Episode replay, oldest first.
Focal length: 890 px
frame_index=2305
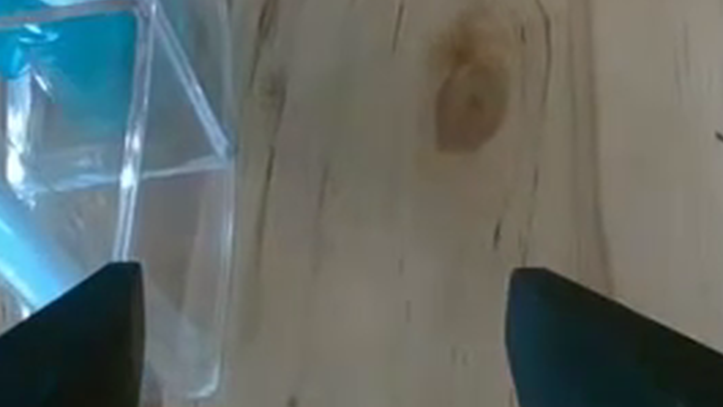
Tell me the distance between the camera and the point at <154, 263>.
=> 8.6 in
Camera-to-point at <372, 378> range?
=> 8.1 in
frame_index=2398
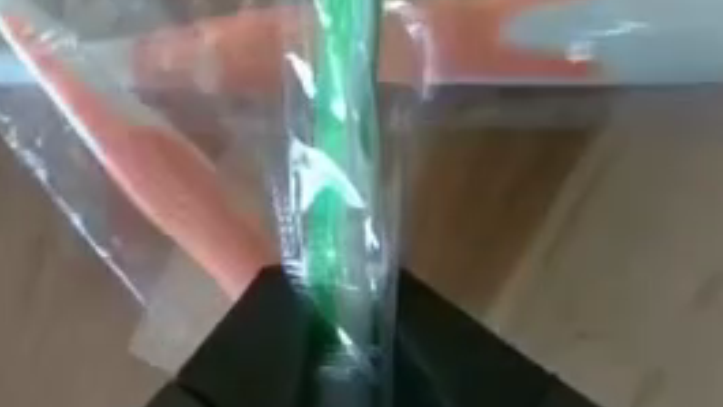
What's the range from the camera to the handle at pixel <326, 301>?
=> 3.8 in
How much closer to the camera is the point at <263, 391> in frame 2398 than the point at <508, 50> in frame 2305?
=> 6.3 in
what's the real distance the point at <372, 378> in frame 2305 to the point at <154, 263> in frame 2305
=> 2.4 in
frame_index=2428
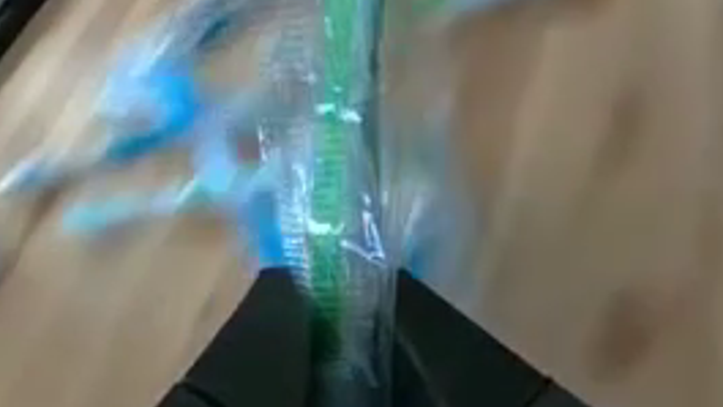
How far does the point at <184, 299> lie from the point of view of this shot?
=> 17.8 in
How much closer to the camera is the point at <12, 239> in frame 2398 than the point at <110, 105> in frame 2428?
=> 17.2 in
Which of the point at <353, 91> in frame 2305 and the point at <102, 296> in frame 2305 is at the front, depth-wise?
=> The point at <102, 296> in frame 2305
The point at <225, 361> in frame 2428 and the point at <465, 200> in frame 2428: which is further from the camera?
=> The point at <465, 200> in frame 2428
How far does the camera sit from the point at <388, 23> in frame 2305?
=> 9.4 in
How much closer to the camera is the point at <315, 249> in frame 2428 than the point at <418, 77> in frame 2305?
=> 5.2 in
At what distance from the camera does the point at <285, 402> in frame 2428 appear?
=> 2.8 in
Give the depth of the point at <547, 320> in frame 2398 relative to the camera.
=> 5.0 in
